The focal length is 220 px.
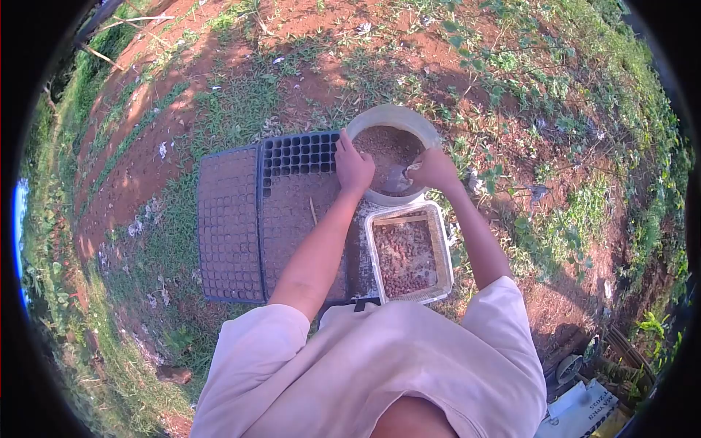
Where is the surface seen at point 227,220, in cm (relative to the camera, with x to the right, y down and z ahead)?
(-44.0, -0.2, 66.0)

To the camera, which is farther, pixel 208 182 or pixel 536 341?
pixel 536 341

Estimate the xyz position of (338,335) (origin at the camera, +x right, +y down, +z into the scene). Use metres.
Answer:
(-0.030, 0.171, 0.301)

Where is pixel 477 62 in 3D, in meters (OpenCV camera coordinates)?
(0.355, -0.477, 0.479)

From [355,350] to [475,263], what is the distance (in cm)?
24.7

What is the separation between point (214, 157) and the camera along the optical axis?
0.663 m

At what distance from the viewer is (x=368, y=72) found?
137.4 cm

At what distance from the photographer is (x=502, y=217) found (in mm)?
1290

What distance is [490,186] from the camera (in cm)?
70.9

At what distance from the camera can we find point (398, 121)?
545mm

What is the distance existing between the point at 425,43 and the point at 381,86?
0.629m

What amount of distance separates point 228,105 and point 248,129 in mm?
356

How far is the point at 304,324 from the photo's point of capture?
0.246m

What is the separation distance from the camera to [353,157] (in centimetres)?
47.0

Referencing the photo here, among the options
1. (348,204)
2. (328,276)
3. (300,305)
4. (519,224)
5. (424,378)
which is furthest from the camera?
(519,224)

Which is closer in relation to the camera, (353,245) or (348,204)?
(348,204)

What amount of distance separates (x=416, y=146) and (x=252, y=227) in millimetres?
566

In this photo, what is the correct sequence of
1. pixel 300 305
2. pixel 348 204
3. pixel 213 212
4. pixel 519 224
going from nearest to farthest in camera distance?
1. pixel 300 305
2. pixel 348 204
3. pixel 519 224
4. pixel 213 212

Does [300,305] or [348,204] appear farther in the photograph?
[348,204]

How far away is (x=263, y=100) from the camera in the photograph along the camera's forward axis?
1395 mm

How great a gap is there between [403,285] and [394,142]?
444mm

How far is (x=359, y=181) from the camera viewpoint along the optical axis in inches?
17.78

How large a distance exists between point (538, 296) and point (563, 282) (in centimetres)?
34.5
